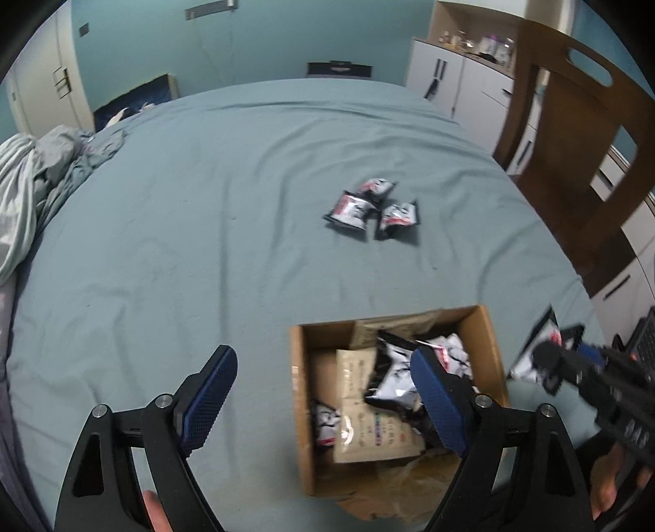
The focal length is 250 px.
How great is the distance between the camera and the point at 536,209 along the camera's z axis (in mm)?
437

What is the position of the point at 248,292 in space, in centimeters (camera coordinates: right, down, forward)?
(-8.8, 1.6, 28.5)

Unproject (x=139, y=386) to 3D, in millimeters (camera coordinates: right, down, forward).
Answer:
(-208, 122, 210)

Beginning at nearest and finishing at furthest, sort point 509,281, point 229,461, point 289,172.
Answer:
1. point 229,461
2. point 509,281
3. point 289,172

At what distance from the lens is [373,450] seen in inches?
6.23

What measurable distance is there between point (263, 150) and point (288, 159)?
6.4 centimetres

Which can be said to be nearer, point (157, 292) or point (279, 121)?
point (157, 292)

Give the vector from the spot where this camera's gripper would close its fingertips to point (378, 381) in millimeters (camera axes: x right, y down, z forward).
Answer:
(41, 43, 48)

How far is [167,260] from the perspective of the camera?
29.9 cm

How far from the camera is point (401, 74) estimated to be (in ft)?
4.579

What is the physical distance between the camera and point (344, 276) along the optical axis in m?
0.303

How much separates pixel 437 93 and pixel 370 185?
4.884 feet

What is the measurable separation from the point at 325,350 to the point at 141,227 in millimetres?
348

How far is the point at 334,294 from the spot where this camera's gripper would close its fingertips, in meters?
0.160

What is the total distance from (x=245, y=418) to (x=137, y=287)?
22.2 cm

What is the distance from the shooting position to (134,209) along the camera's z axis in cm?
35.2

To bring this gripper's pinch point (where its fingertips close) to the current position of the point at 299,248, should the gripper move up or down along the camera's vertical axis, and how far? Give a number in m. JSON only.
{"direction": "up", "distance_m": 0.074}

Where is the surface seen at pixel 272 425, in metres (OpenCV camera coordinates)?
(-0.050, 0.142, 0.211)

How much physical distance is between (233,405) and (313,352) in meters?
0.100

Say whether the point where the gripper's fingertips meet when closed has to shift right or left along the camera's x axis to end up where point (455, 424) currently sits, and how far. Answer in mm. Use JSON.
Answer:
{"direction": "right", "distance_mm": 43}

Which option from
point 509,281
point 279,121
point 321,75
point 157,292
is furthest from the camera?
point 321,75

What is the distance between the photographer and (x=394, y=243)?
335 millimetres

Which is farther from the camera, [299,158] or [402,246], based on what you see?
[299,158]

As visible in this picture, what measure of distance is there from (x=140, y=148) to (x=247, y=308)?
0.592m

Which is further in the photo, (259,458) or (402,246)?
(402,246)

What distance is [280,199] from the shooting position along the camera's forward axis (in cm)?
36.7

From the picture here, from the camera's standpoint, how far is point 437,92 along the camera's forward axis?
1179mm
